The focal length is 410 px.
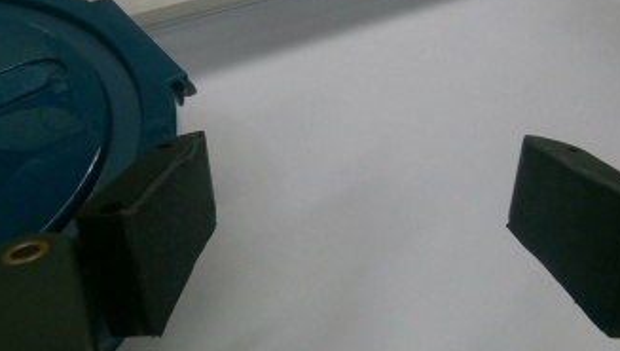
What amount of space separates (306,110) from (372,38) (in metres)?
0.078

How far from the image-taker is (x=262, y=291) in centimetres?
17.5

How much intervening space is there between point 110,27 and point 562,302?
0.739 feet

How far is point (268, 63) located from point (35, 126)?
13.9cm

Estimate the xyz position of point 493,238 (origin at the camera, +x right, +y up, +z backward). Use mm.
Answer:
(92, -31, -201)

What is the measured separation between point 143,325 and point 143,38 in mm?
112

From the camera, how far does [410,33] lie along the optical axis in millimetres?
273

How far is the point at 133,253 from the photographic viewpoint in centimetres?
7.3

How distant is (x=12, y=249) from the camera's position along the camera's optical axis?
0.229 ft

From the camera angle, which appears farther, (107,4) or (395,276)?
(395,276)

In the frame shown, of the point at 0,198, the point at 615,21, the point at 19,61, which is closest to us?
the point at 0,198

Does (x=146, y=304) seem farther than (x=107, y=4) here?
No

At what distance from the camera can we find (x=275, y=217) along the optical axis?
193mm

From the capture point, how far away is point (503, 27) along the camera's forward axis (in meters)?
0.288

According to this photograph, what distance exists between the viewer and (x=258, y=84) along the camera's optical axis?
0.233m

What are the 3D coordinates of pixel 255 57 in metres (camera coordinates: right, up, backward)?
(-0.032, 0.069, -0.244)

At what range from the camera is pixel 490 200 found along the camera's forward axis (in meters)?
0.212
